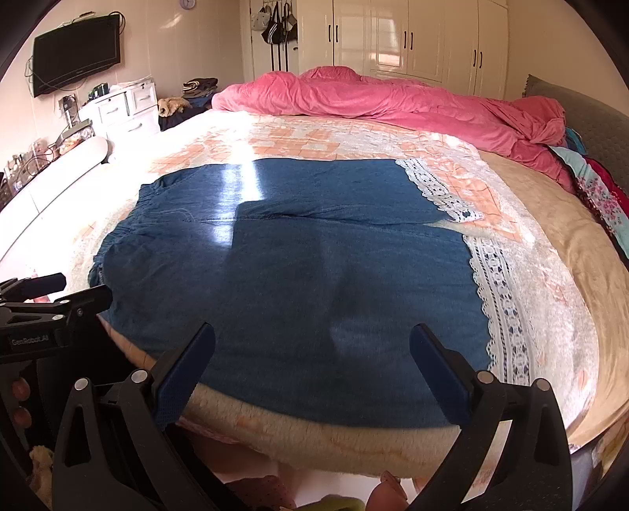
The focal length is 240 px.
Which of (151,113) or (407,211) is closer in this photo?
(407,211)

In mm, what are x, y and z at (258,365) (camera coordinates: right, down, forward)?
(-40, 78, 159)

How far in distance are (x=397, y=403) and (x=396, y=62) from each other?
9.544ft

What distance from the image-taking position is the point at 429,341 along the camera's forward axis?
0.291 feet

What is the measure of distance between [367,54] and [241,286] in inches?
111.50

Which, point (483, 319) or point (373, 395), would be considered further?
point (483, 319)

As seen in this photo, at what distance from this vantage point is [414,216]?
0.909 ft

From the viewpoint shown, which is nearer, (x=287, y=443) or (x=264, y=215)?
(x=287, y=443)

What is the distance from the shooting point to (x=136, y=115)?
1.102 m

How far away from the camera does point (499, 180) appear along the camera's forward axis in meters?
0.416

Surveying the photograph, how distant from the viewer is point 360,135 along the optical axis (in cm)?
57.1

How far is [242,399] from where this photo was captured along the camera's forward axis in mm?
144

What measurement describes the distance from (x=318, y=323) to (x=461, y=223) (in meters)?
0.245

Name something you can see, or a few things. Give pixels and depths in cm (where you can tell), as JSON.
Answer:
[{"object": "wall TV", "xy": [75, 51]}, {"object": "pink duvet", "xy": [393, 98], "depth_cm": 68.0}, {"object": "bed", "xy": [570, 243]}, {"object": "grey headboard", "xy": [590, 118]}]

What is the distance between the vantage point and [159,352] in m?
0.162

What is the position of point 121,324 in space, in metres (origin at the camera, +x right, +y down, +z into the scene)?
(-0.188, 0.065, 0.174)

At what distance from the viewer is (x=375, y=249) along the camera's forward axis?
23.2 centimetres

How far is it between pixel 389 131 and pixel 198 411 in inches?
29.47
